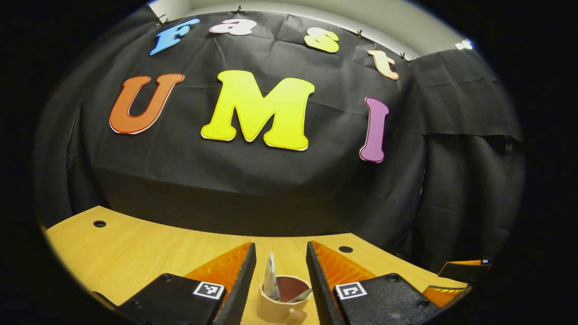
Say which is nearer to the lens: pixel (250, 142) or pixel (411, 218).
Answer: pixel (250, 142)
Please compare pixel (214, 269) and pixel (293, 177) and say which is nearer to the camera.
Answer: pixel (214, 269)
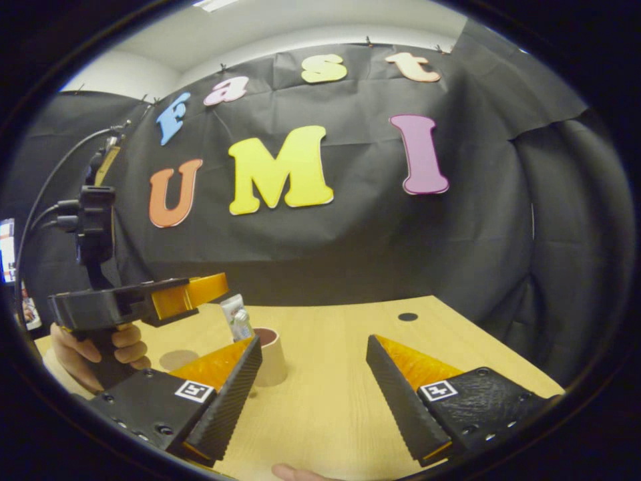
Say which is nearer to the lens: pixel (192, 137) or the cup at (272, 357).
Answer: the cup at (272, 357)
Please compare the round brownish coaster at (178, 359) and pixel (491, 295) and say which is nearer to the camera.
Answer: the round brownish coaster at (178, 359)
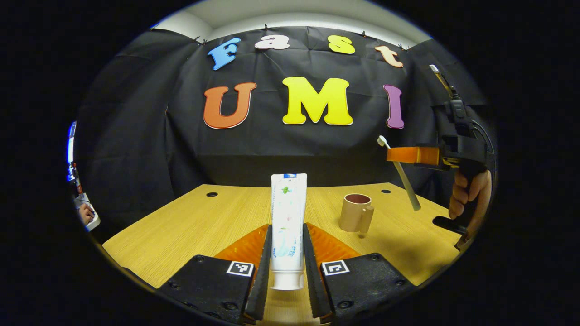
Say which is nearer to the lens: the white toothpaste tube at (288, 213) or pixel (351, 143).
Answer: the white toothpaste tube at (288, 213)
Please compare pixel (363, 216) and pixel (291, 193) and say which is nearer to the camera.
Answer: pixel (291, 193)
